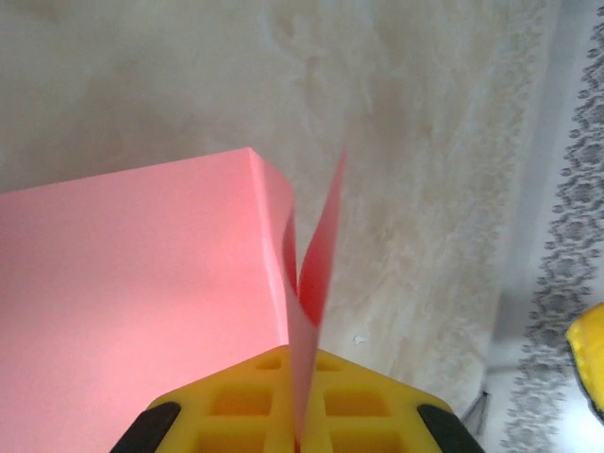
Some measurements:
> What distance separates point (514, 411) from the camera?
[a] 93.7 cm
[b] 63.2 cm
b
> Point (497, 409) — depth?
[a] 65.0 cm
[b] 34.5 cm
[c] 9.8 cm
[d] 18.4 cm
a
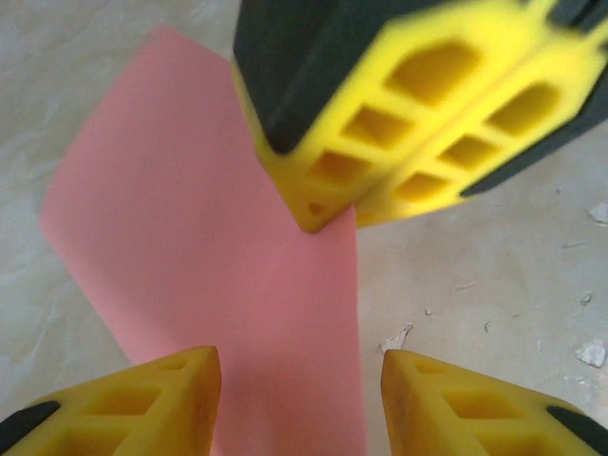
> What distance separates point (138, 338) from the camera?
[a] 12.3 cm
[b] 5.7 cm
a
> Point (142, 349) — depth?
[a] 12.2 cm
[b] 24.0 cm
a
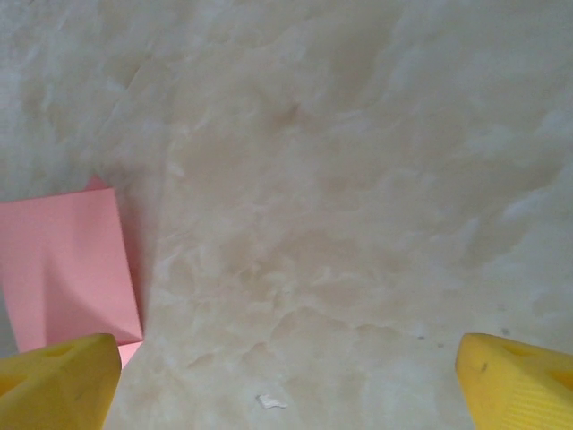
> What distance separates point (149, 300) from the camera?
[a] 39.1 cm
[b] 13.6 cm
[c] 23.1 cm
c
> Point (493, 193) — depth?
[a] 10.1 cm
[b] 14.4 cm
b
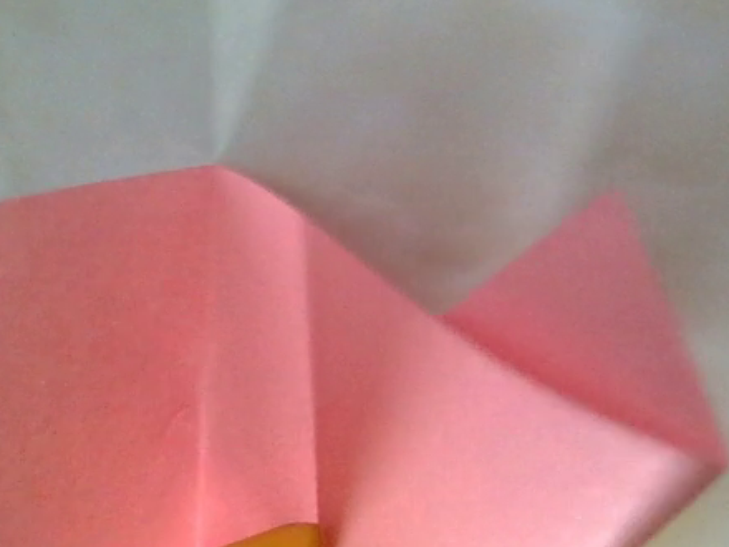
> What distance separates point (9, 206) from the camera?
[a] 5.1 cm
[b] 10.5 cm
b
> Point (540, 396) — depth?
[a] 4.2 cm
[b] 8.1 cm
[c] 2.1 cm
b
